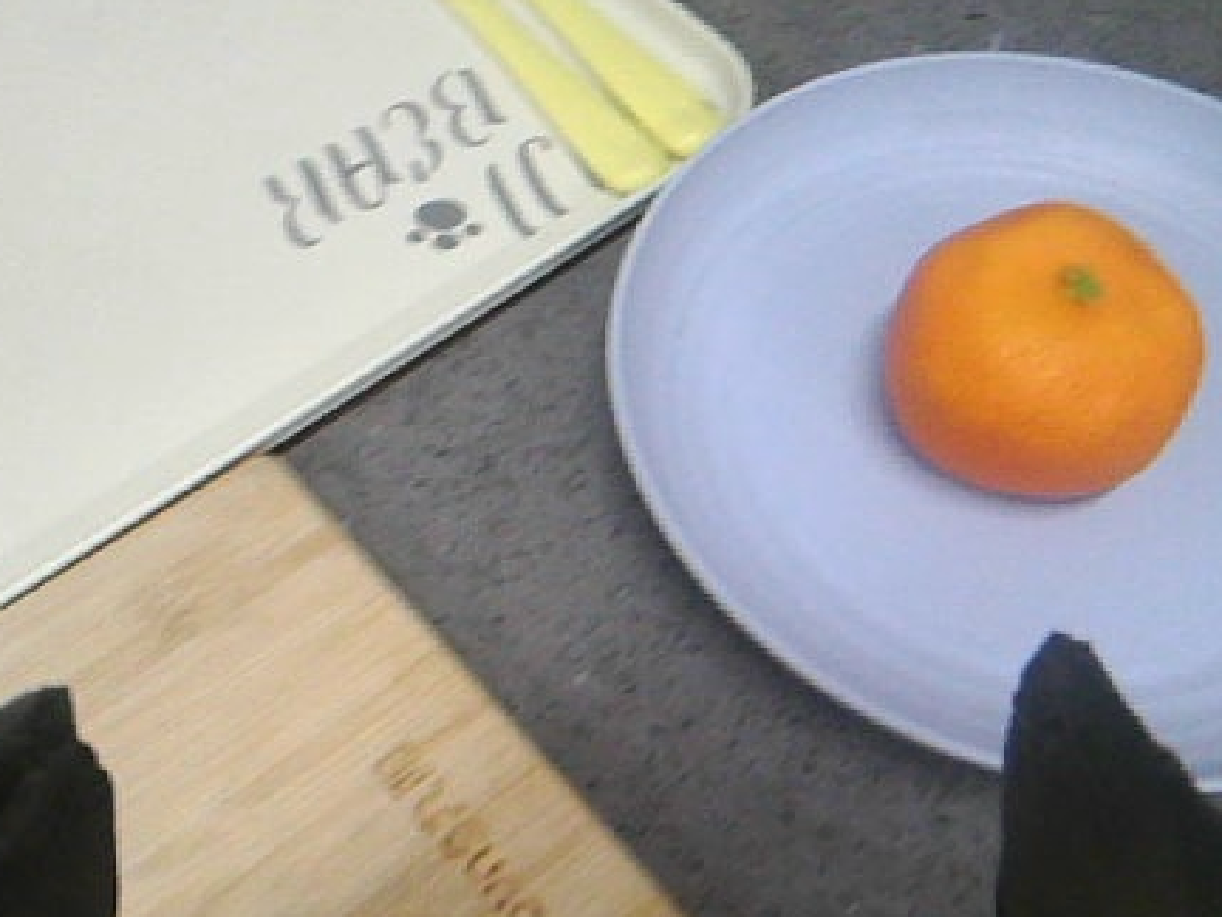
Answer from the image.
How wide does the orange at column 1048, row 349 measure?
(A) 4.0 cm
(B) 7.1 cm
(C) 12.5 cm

(B)

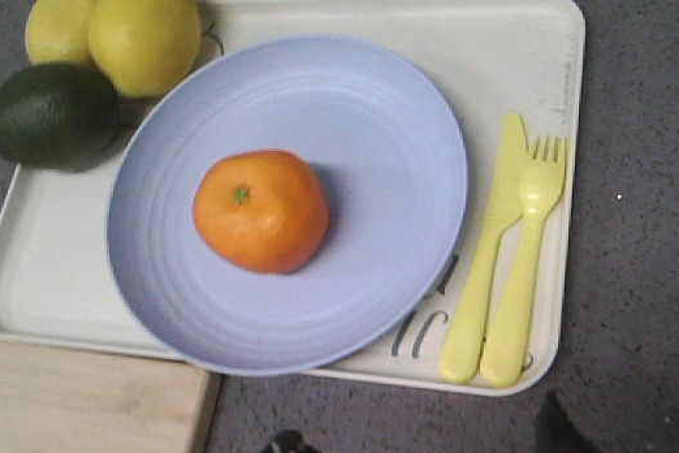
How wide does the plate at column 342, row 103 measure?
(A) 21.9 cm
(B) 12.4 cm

(A)

